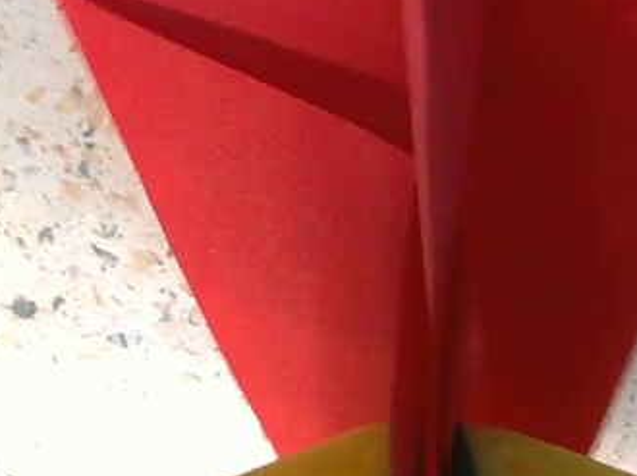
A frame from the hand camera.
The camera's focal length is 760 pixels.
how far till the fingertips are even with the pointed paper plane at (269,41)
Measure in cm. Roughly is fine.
around 4 centimetres
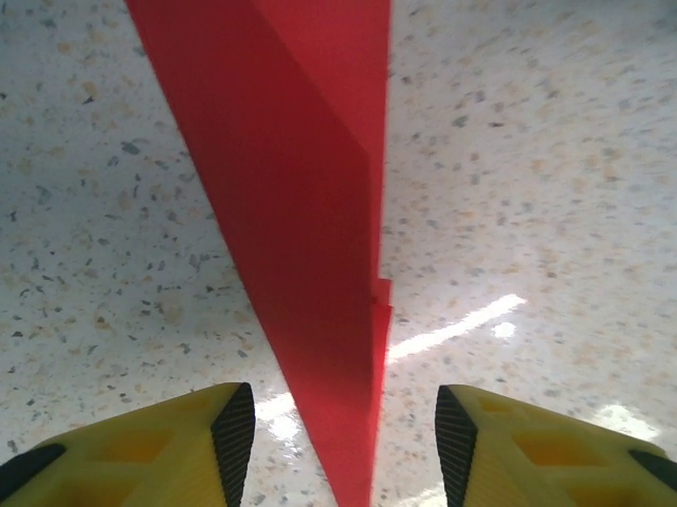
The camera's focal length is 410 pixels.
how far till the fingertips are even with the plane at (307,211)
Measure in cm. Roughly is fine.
around 5 centimetres
